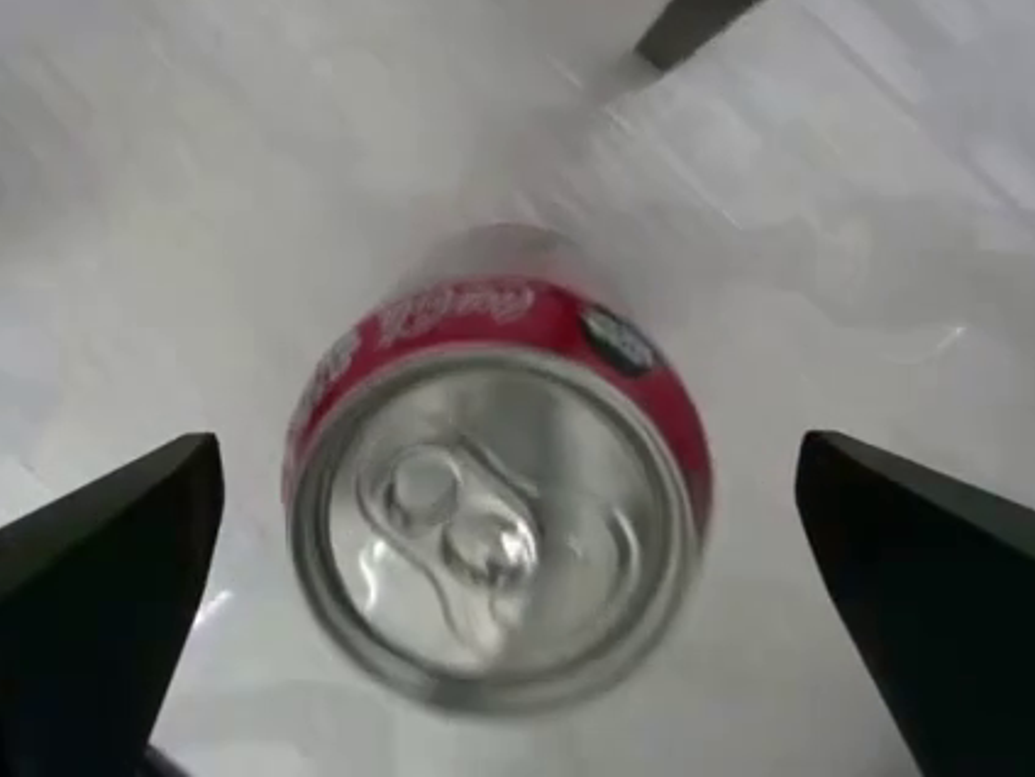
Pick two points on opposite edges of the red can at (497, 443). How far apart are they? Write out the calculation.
Actual size ~ 6.4 cm
Edge pixels: (497, 277), (497, 714)
Apparent size = 714 - 277 = 437 px
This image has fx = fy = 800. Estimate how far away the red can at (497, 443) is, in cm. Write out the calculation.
Depth = focal length * actual size / apparent size = 800 * 6.4 / 437 = 11.7 cm
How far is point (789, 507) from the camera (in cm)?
22.5
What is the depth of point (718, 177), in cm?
20.9
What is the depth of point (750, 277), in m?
0.213
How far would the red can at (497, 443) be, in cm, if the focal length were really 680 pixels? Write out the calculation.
Depth = focal length * actual size / apparent size = 680 * 6.4 / 437 = 10.0 cm
